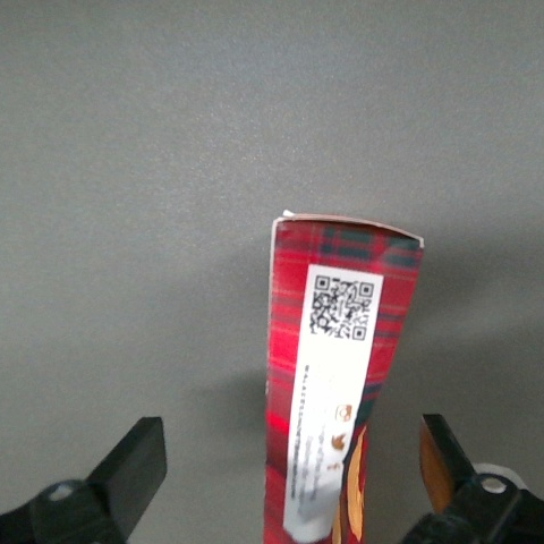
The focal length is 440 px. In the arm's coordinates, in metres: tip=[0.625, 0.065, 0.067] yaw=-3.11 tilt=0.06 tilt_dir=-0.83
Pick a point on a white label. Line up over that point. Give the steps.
White label: pixel (334, 385)
Going straight down, the gripper lands at: (289, 418)
Error right in the picture ≈ 0.017 m
Error up in the picture ≈ 0.030 m
Picture right, in the arm's axes = (cos(yaw), sin(yaw)) = (cos(-3.11), sin(-3.11)) = (-1.000, -0.032)
Picture up, in the arm's axes = (-sin(yaw), cos(yaw)) = (0.032, -1.000)
Move = error right · picture right + error up · picture up = 0.017 · (-1.000, -0.032) + 0.030 · (0.032, -1.000) = (-0.016, -0.031) m
New position = tip + move = (0.625, 0.065) + (-0.016, -0.031) = (0.609, 0.034) m
Length of the move = √((-0.016)² + (-0.031)²) = 0.035 m
Lined up before the move (within 0.02 m)? 0.035 ≥ 0.02, so no
